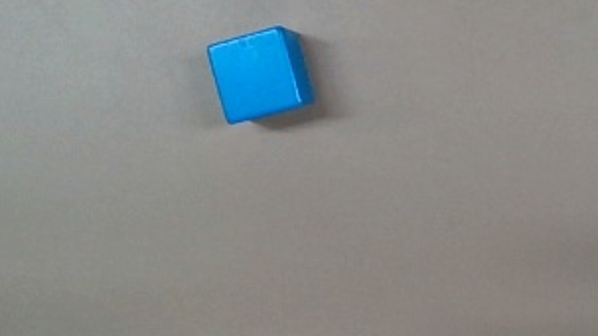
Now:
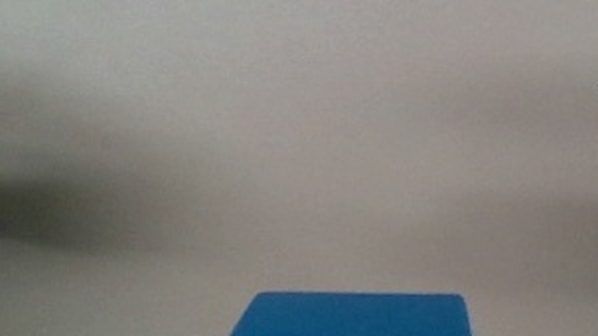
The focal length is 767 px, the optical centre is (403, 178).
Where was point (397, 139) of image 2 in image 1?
[125, 160]
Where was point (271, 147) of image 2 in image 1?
[24, 170]
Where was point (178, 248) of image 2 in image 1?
out of view
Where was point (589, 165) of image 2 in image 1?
[278, 176]
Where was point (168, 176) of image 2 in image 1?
out of view
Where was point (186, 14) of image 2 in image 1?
out of view
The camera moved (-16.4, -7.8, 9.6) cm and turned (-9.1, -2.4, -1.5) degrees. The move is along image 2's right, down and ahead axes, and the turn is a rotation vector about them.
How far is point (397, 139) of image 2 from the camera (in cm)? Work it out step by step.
Same point in image 1: (125, 160)
Lens distortion: small
With the camera's turn undone = (125, 160) rotated by (9.1, 2.4, 1.5) degrees = (159, 31)
Shift in x = 159 − 397 = -238 px
Pixels from centre = 159 − 403 = -244 px
Depth = (focal length × move right − pixels from centre × move ahead) / shift = (767 × (-16.4) − (-244) × 9.6) / (-238) = (-12578.8 − (-2342.4)) / (-238) = -10236.4 / (-238) = 43.0 cm
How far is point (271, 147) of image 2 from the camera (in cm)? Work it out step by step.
Same point in image 1: (24, 170)
Lens distortion: small
With the camera's turn undone = (24, 170) rotated by (9.1, 2.4, 1.5) degrees = (60, 39)
Shift in x = 60 − 271 = -211 px
Pixels from centre = 60 − 403 = -343 px
Depth = (focal length × move right − pixels from centre × move ahead) / shift = (767 × (-16.4) − (-343) × 9.6) / (-211) = (-12578.8 − (-3292.8)) / (-211) = -9286 / (-211) = 44.0 cm
